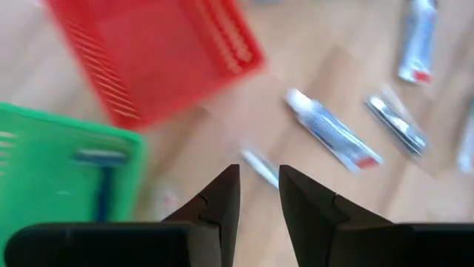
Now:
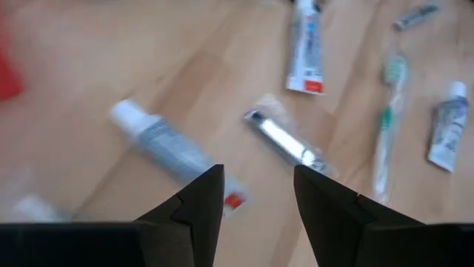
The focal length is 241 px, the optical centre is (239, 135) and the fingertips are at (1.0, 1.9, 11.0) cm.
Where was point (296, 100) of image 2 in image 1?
[404, 87]
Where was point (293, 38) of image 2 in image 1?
[406, 32]
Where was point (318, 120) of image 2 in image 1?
[420, 104]
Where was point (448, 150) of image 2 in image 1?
out of view
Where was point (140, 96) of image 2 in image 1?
[298, 84]
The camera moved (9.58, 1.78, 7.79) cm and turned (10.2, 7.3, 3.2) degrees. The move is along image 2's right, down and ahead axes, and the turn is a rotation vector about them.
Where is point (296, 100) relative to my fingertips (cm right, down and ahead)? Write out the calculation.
Same point in image 1: (404, 87)
Lens distortion: small
Corrected for the turn = (404, 87) rotated by (-10.2, -7.3, -3.2) degrees = (358, 125)
Shift in x = 358 - 296 = 62 px
Pixels from centre = 358 - 239 = 119 px
Depth = (focal length * move right - pixels from centre * move ahead) / shift = (241 * 9.58 - 119 * 7.79) / 62 = (2308.78 - 927.01) / 62 = 1381.77 / 62 = 22.3 cm
Right of the camera = (x - centre x) * depth / focal length = (296 - 239) * 22.3 / 241 = 5.3 cm
Down from the camera = (y - centre y) * depth / focal length = (100 - 135) * 22.3 / 241 = -3.2 cm
Offset = (right, down, depth) - fingertips = (5.3, -3.2, 22.3) - (1.0, 1.9, 11.0) = (4.3, -5.1, 11.3) cm
Is that point where the fingertips would close? no
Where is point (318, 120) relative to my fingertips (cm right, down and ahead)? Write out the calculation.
Same point in image 1: (420, 104)
Lens distortion: small
Corrected for the turn = (420, 104) rotated by (-10.2, -7.3, -3.2) degrees = (374, 140)
Shift in x = 374 - 318 = 56 px
Pixels from centre = 374 - 239 = 135 px
Depth = (focal length * move right - pixels from centre * move ahead) / shift = (241 * 9.58 - 135 * 7.79) / 56 = (2308.78 - 1051.65) / 56 = 1257.13 / 56 = 22.4 cm
Right of the camera = (x - centre x) * depth / focal length = (318 - 239) * 22.4 / 241 = 7.3 cm
Down from the camera = (y - centre y) * depth / focal length = (120 - 135) * 22.4 / 241 = -1.4 cm
Offset = (right, down, depth) - fingertips = (7.3, -1.4, 22.4) - (1.0, 1.9, 11.0) = (6.3, -3.3, 11.4) cm
Is that point where the fingertips would close? no
